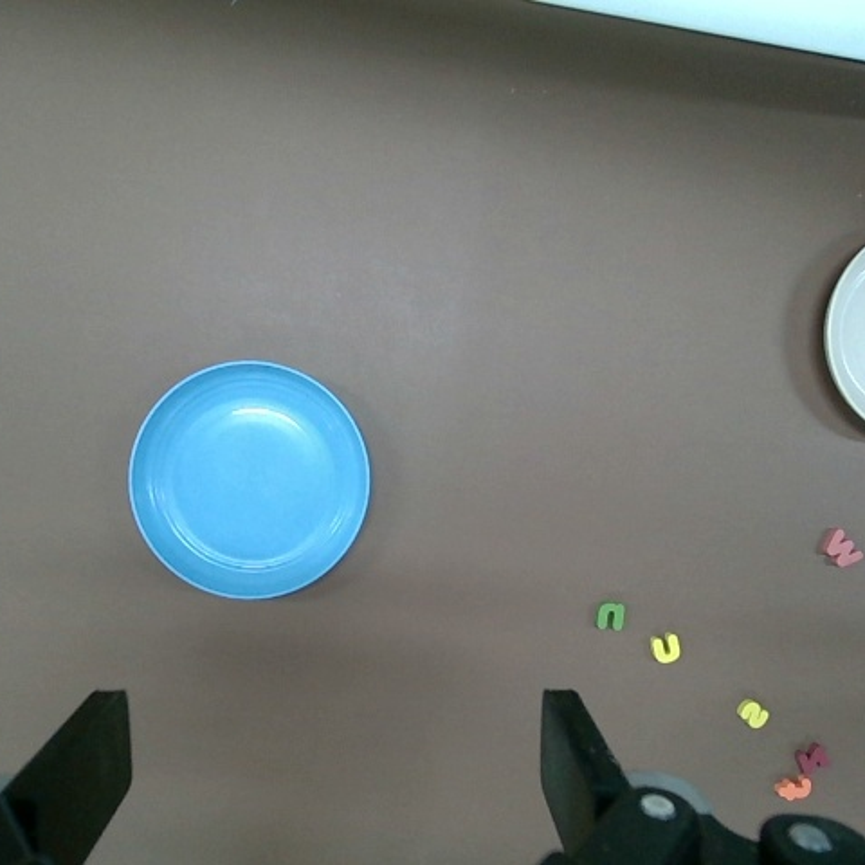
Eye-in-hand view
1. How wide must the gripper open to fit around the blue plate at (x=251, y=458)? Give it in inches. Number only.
7.8
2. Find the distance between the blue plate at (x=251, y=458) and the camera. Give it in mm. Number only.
596
